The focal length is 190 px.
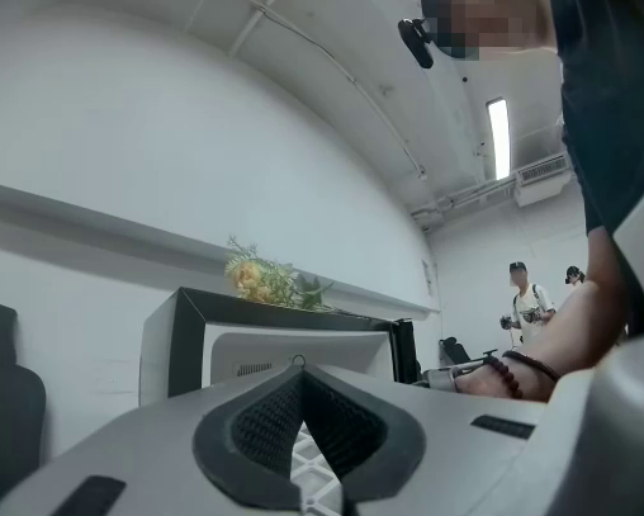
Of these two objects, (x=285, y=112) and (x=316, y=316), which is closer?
(x=316, y=316)

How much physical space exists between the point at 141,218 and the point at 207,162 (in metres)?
0.367

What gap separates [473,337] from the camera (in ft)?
7.668

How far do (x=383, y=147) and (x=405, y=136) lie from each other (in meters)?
0.309

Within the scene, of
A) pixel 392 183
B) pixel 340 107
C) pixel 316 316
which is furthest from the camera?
pixel 392 183

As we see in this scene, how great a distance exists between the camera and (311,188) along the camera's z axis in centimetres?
114.3

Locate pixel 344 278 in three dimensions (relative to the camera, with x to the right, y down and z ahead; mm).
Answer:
(130, 117, 1108)

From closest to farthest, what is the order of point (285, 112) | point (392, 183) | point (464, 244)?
point (285, 112) → point (392, 183) → point (464, 244)

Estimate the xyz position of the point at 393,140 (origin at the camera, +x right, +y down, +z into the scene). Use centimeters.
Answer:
(76.4, -123.9, 181.6)

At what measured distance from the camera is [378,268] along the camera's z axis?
1463 millimetres

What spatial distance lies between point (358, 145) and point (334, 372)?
221.8cm

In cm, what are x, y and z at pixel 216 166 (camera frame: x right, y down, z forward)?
(-43.9, -39.5, 70.2)

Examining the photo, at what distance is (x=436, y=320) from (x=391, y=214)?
176.2 centimetres

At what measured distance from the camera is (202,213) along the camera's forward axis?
60.7 cm

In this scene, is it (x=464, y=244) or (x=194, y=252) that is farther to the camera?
(x=464, y=244)

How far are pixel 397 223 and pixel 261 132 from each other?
174.7 centimetres

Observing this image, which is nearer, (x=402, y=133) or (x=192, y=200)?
(x=192, y=200)

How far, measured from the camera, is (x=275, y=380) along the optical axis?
3.25 inches

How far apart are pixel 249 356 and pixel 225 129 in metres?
1.010

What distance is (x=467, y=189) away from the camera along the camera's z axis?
97.53 inches

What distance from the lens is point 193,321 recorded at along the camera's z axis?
0.336 feet

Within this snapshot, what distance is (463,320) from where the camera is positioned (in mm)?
2519

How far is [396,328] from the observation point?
1.230ft
